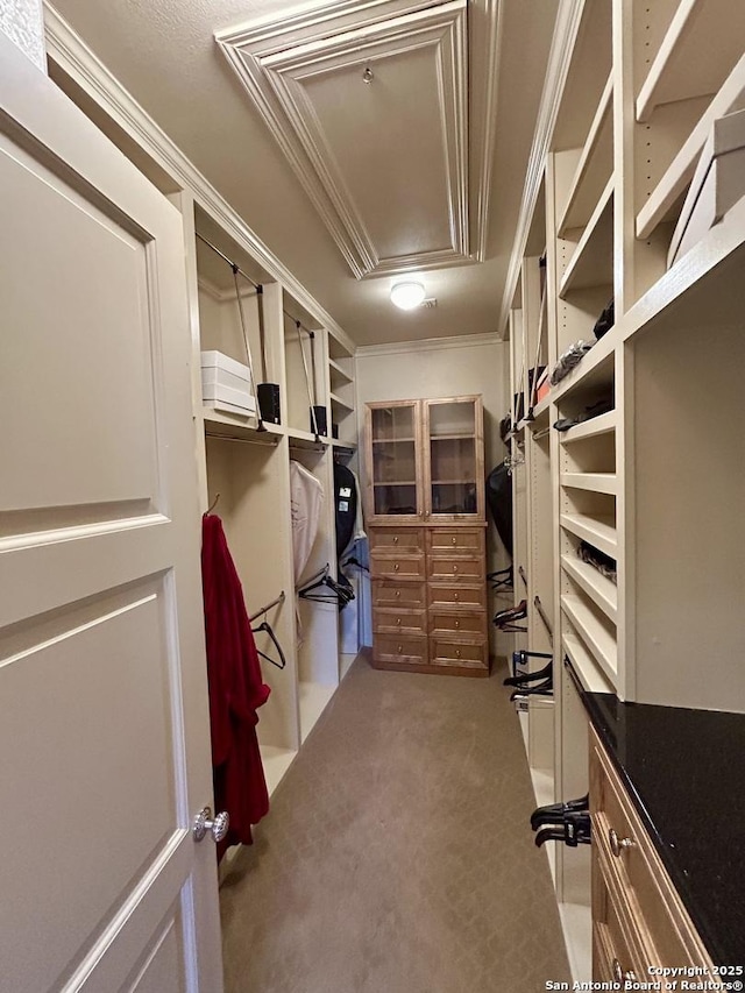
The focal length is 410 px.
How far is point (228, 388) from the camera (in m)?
1.629
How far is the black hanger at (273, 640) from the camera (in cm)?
213.2
